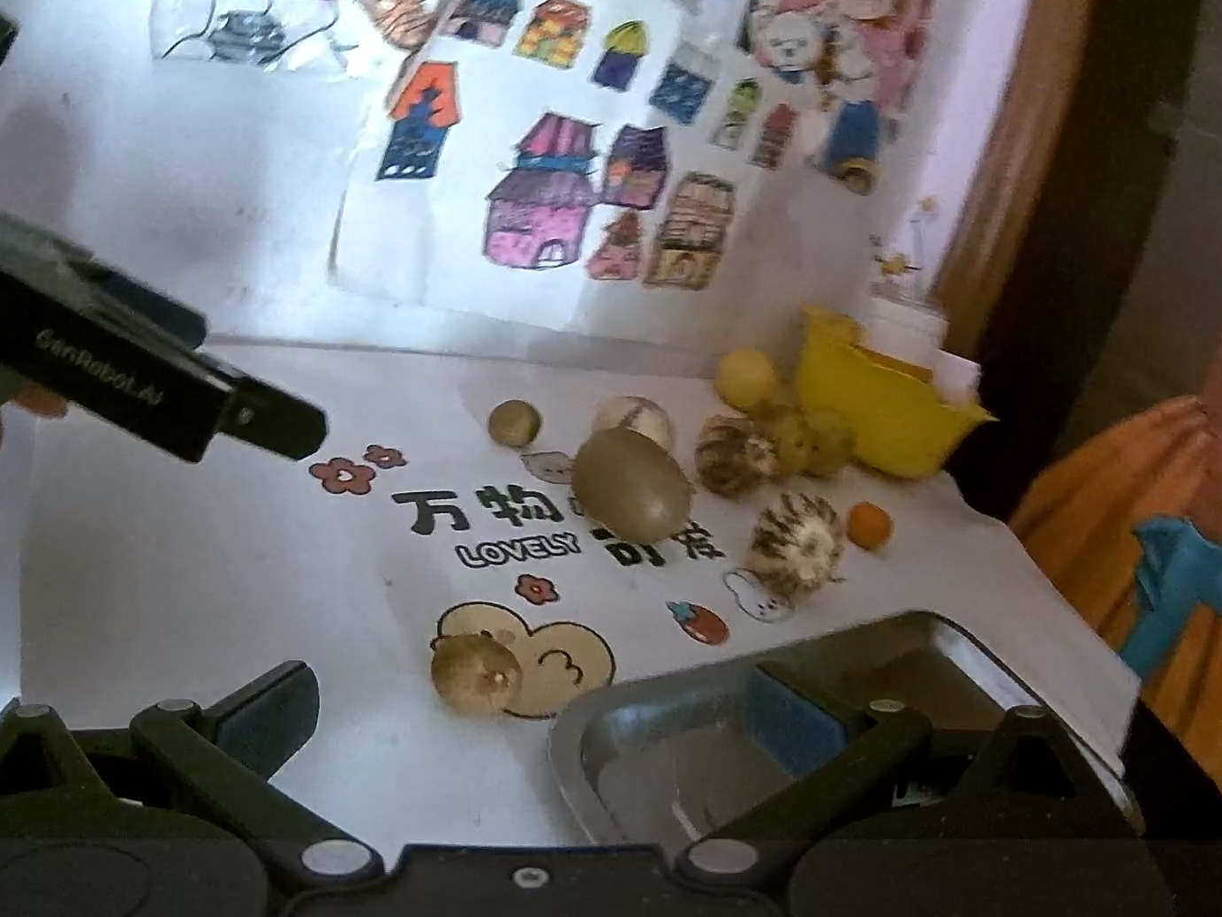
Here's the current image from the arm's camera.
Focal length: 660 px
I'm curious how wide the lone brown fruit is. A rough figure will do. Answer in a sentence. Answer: The real-world width of the lone brown fruit is close to 30 millimeters.
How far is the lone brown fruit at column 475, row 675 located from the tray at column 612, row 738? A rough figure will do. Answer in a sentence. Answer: The segment joining the lone brown fruit and the tray has a length of 54 millimeters.
